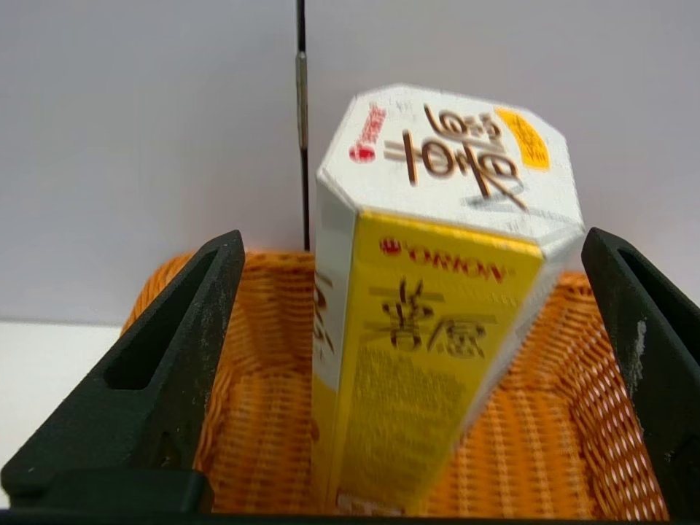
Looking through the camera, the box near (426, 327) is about 0.120 m away.
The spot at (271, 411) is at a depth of 0.299 m.
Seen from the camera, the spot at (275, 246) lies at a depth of 0.296 m.
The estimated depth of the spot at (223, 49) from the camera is 0.210 m.
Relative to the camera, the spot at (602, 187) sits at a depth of 0.264 m.
